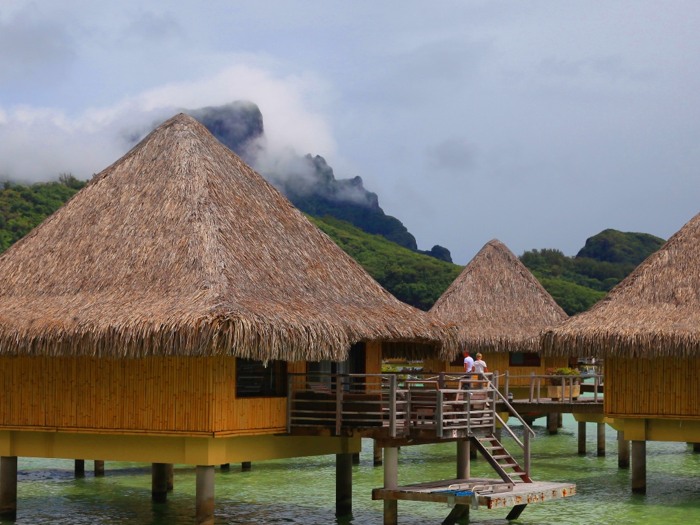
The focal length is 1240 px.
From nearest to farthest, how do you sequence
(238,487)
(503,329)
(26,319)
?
(26,319)
(238,487)
(503,329)

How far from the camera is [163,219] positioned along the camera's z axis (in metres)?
20.5

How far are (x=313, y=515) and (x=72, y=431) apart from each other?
16.4 feet

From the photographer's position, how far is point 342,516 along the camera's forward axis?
69.9 ft

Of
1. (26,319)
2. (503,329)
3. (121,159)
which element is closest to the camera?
(26,319)

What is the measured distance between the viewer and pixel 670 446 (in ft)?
135

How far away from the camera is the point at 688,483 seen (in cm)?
2824

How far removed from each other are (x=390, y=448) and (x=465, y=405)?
147 cm

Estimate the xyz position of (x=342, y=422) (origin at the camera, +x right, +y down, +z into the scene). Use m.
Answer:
(-0.12, 2.54, 19.56)

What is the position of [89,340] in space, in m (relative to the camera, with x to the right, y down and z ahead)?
(-3.91, 1.17, 18.48)

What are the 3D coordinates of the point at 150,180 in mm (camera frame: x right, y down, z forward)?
(-3480, -1429, 21592)

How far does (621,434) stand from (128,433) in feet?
42.7

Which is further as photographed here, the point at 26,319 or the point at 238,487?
the point at 238,487

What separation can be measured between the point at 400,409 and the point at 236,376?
2600 millimetres

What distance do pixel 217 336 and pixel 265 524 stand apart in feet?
16.2

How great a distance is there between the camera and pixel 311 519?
21.7 meters

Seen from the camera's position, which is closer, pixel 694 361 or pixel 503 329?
pixel 694 361

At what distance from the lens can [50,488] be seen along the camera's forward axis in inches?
1076

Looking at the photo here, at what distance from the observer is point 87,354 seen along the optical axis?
60.9 ft

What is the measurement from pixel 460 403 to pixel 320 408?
226 cm

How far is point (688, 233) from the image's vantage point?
26.1 metres

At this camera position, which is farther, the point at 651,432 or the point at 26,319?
the point at 651,432

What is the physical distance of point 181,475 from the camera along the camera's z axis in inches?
1193
